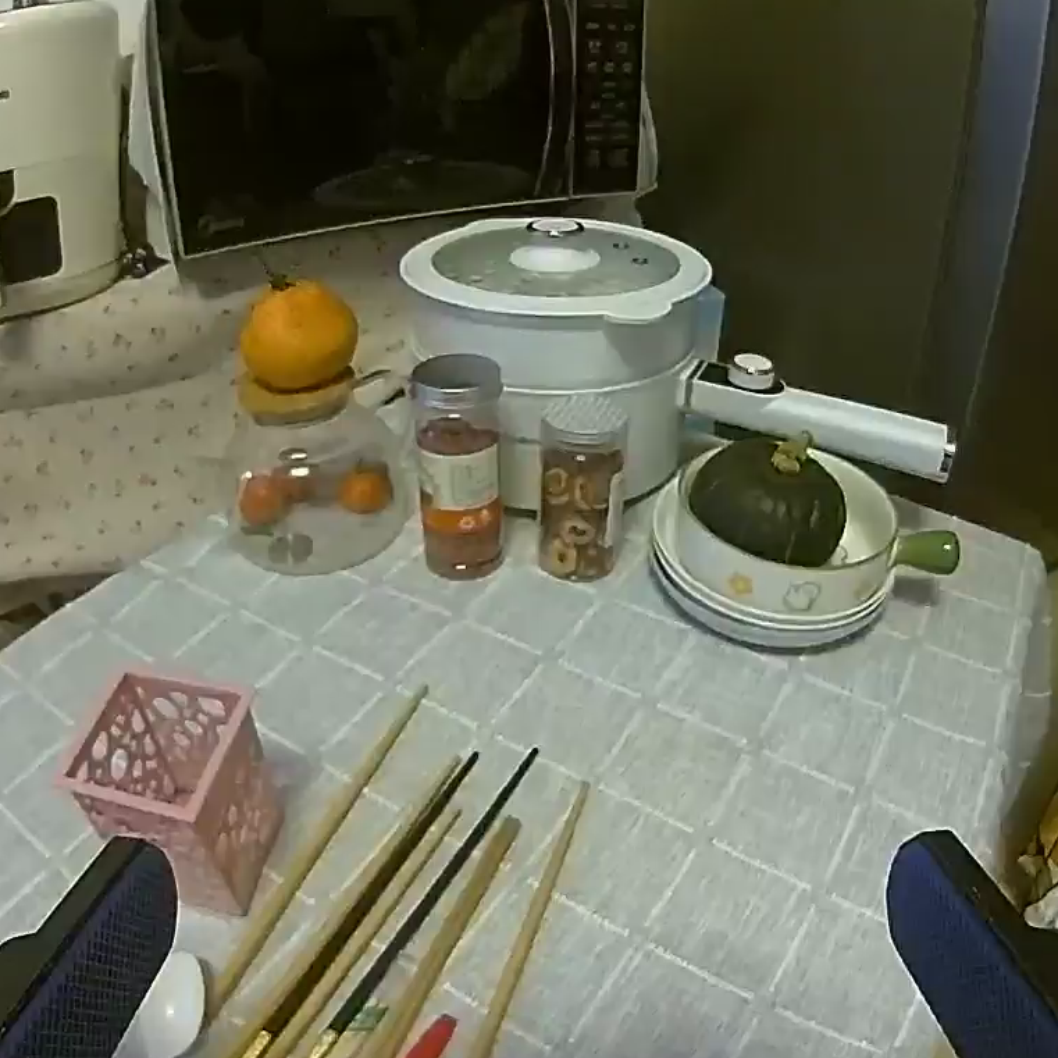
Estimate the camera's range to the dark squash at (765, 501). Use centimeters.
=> Roughly 51 cm from the viewpoint.
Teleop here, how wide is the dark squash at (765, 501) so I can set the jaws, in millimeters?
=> Approximately 99 mm.
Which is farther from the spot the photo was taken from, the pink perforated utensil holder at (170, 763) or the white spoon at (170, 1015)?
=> That would be the pink perforated utensil holder.
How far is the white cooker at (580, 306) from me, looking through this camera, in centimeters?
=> It's 54 cm away.
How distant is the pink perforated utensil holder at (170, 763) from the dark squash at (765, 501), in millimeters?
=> They're about 373 mm apart.
